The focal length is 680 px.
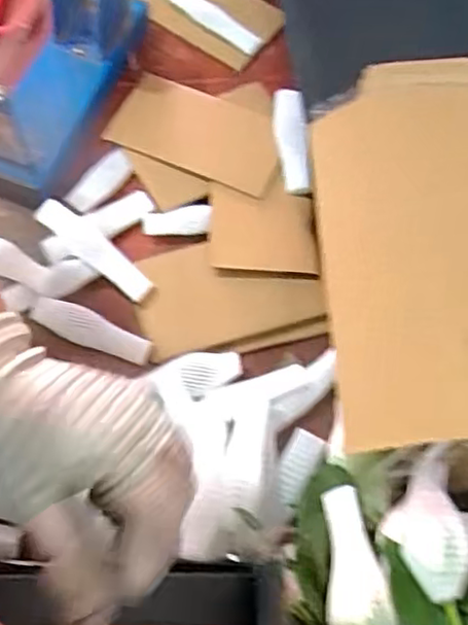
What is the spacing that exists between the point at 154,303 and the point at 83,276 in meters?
0.056

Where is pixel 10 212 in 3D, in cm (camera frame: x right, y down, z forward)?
(-17.7, -7.9, 53.6)

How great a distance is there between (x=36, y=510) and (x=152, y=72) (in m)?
0.416

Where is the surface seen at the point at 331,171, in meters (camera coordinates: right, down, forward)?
(0.068, -0.098, 0.479)

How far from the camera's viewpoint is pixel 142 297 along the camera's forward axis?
49.8cm

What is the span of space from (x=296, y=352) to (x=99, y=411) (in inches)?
9.23

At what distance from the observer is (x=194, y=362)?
47.2 cm

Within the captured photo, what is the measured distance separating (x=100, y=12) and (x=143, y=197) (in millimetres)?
170

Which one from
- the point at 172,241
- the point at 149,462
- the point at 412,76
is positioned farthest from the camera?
the point at 172,241

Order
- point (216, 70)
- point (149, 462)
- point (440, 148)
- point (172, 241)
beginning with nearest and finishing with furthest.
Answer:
point (149, 462) < point (440, 148) < point (172, 241) < point (216, 70)

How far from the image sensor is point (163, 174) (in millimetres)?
541

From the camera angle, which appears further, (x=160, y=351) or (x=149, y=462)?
(x=160, y=351)

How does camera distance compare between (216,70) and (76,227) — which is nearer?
(76,227)

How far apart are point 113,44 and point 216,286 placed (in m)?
0.237

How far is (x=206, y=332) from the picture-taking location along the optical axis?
0.495 m

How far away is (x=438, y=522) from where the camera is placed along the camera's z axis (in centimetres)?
35.1

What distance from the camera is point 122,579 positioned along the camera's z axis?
0.295 metres

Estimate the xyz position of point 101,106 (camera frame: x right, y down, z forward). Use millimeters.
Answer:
(-108, -167, 551)

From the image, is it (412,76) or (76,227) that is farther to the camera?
(76,227)

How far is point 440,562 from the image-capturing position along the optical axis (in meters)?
0.343

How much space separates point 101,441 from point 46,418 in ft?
0.084

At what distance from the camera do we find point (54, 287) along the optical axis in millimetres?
492

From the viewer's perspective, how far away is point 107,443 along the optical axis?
286mm
